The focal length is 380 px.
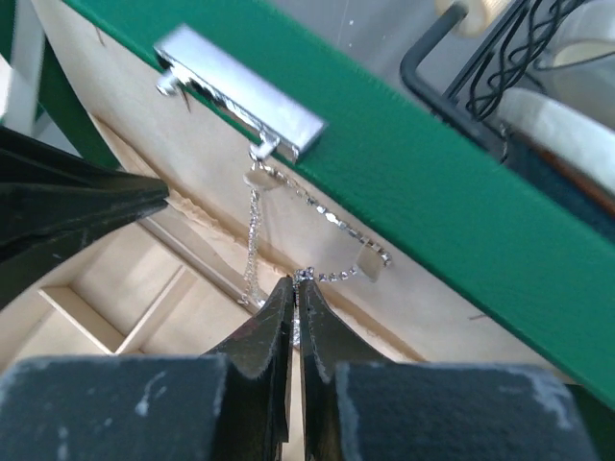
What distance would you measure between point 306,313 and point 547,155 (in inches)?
4.97

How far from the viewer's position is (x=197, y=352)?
26.7 centimetres

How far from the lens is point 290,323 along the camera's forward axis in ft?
0.330

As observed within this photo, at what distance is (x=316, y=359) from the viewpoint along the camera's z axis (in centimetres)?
7.2

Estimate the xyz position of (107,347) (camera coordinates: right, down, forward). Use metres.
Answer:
(-0.133, 0.076, 0.249)

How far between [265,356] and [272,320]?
0.078 ft

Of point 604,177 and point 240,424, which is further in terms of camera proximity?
point 604,177

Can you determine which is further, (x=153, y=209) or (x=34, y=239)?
(x=153, y=209)

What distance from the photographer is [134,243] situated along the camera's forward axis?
0.910 ft

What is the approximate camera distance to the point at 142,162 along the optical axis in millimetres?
197

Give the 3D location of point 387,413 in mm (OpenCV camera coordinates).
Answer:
(7, 15, 31)

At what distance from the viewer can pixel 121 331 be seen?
0.271 meters

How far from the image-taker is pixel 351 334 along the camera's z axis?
0.293ft

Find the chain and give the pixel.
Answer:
(335, 223)

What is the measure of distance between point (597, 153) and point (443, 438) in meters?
0.146

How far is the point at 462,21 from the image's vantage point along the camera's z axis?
0.099m

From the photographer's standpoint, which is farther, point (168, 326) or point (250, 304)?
point (168, 326)

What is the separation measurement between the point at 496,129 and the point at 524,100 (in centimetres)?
11.1
